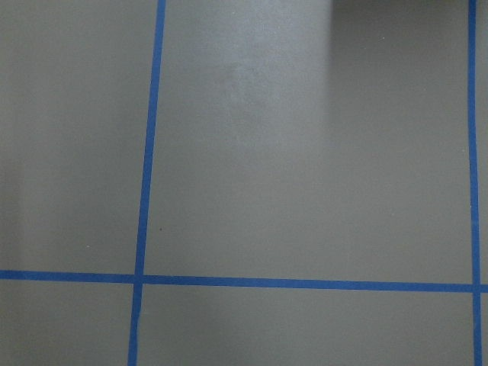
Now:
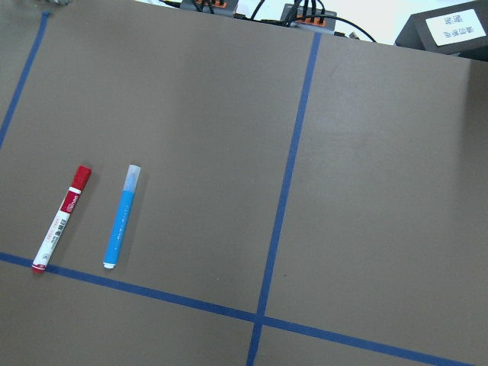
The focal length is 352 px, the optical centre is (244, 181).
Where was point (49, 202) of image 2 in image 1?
out of view
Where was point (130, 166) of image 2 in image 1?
out of view
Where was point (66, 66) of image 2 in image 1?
out of view
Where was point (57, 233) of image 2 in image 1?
out of view
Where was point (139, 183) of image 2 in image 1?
out of view
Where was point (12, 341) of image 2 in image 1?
out of view
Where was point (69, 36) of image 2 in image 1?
out of view
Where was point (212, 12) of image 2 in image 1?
out of view
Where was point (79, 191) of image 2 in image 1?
out of view
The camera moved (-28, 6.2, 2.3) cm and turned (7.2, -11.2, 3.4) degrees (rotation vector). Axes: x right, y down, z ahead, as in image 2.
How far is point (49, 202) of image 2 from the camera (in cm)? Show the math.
Match in image 1: out of view, so can't triangulate
Depth by eye ≈ 46.7 cm
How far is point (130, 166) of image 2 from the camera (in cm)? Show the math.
Match in image 1: out of view, so can't triangulate
Depth by eye ≈ 45.4 cm
